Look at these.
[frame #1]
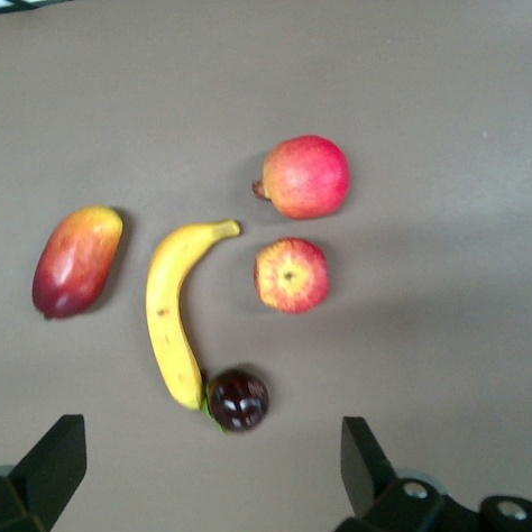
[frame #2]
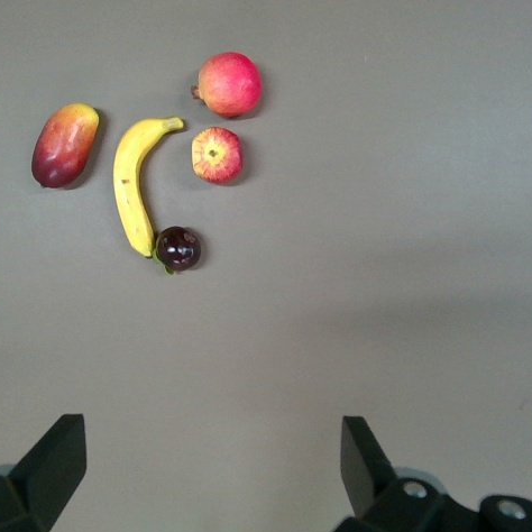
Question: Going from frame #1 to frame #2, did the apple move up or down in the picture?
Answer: up

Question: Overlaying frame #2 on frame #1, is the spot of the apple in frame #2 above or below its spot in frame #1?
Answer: above

